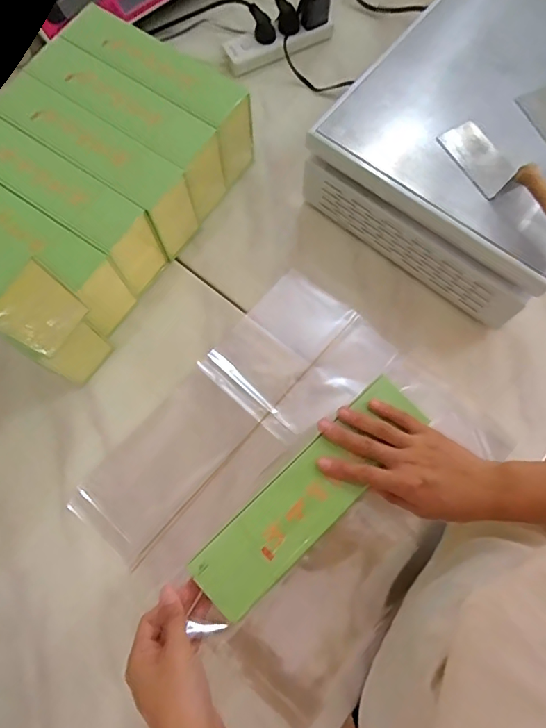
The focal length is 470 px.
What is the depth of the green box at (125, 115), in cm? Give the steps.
Edges: (52, 40), (226, 192)
True size ≈ 30.6 cm
Size in the image = √((226 - 52)² + (192 - 40)²) = 231 px
Depth = focal length × true size / size in the image = 470 × 30.6 / 231 = 62.3 cm
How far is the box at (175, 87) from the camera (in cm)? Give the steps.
Edges: (81, 12), (250, 164)
True size ≈ 31.1 cm
Size in the image = √((250 - 81)² + (164 - 12)²) = 227 px
Depth = focal length × true size / size in the image = 470 × 31.1 / 227 = 64.4 cm
